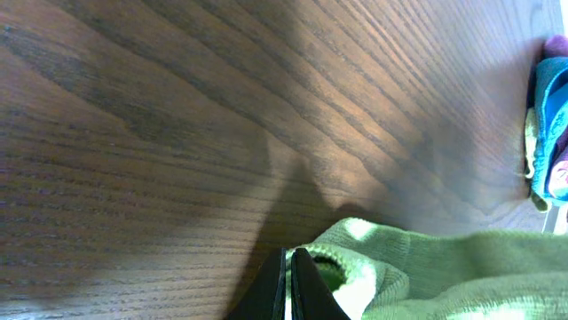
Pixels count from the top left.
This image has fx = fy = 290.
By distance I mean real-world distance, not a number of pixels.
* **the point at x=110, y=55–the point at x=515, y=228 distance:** 61.4 cm
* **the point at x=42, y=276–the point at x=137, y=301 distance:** 3.0 cm
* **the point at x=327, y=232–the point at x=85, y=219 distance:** 11.1 cm
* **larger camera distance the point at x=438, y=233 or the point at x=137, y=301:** the point at x=438, y=233
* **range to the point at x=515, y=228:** 48.5 cm
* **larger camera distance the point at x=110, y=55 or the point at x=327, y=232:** the point at x=327, y=232
